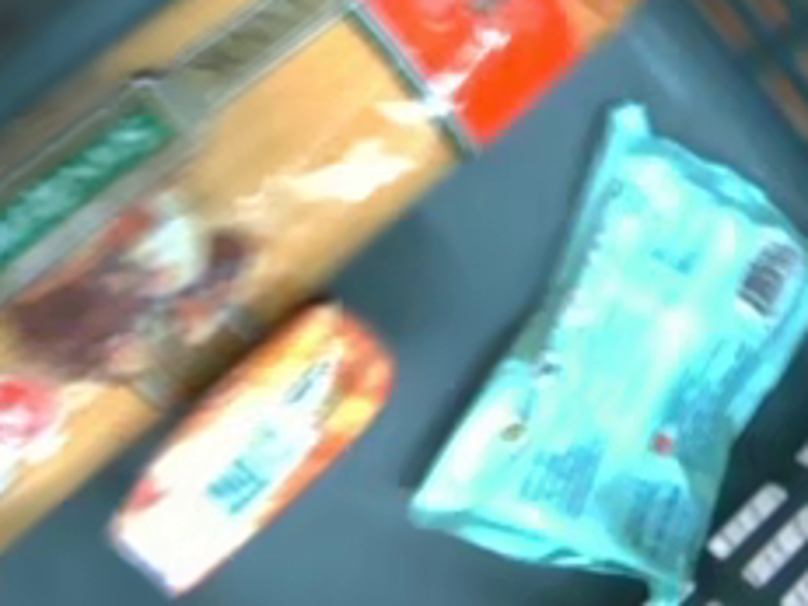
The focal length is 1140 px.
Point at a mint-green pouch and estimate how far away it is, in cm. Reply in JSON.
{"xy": [571, 481], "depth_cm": 30.8}
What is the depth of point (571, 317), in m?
0.316
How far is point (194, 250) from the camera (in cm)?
29.5
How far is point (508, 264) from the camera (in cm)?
34.2
